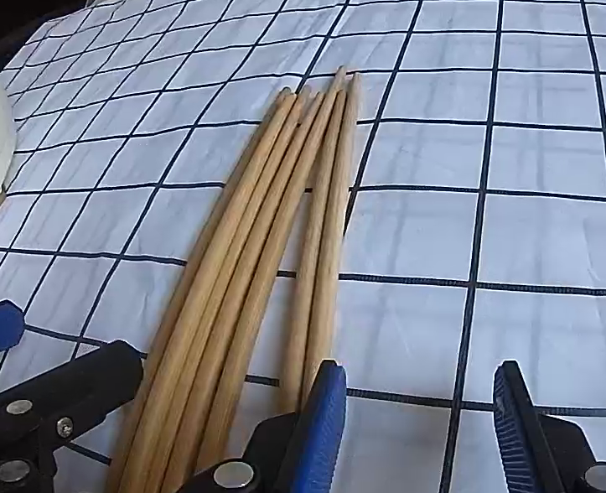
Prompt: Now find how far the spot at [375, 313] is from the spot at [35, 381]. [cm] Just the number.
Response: 10.1

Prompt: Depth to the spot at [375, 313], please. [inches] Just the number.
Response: 6.1

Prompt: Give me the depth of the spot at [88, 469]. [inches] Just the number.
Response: 6.0

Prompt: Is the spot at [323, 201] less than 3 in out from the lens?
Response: No

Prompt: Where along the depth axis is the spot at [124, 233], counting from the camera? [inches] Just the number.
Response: 8.5

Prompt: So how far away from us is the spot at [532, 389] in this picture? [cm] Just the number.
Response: 12.4

